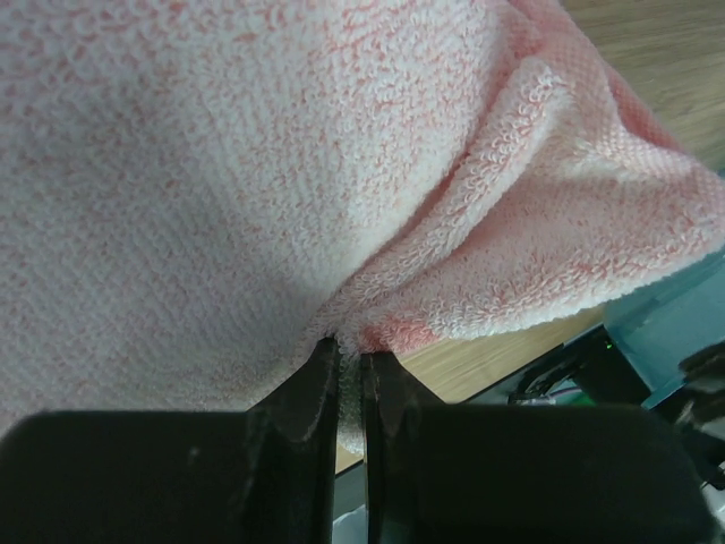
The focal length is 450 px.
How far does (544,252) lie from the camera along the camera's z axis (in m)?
0.11

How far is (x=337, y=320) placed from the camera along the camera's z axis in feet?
0.40

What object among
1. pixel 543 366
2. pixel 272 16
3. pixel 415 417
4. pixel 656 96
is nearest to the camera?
pixel 415 417

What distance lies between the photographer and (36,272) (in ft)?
0.23

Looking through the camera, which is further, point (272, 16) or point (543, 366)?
point (543, 366)

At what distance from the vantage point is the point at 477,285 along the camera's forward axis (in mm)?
110

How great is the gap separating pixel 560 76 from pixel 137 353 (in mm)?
106

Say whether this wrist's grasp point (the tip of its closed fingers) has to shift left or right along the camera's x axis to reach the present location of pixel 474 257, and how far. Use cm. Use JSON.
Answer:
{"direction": "right", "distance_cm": 3.1}

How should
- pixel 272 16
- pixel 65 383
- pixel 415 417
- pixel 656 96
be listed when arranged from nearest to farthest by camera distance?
1. pixel 415 417
2. pixel 272 16
3. pixel 65 383
4. pixel 656 96

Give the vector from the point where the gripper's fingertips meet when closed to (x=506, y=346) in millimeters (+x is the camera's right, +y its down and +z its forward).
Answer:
(106, 33, 168)

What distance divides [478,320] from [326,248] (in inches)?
1.63

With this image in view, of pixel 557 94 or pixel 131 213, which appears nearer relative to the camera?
pixel 131 213

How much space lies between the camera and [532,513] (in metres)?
0.03

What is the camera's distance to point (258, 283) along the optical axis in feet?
0.32

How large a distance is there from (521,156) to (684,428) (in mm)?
393

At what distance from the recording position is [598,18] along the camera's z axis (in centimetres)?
12.3

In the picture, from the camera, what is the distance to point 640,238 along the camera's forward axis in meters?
0.10

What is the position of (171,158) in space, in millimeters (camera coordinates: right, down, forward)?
(-29, -18, 68)

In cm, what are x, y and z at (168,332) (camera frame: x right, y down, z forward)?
(-4.1, 1.2, 9.2)

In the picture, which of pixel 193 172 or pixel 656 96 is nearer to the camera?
pixel 193 172

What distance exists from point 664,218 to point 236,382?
111 mm

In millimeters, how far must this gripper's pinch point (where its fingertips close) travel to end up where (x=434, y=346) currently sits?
100

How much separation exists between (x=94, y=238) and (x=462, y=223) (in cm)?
7.8

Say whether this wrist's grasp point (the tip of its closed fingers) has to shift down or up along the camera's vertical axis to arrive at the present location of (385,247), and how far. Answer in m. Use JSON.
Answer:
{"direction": "up", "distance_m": 0.025}

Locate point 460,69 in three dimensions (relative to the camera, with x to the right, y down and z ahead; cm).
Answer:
(1.9, -4.1, 8.8)

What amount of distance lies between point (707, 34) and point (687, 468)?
0.633 feet

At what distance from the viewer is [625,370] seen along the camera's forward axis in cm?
42.7
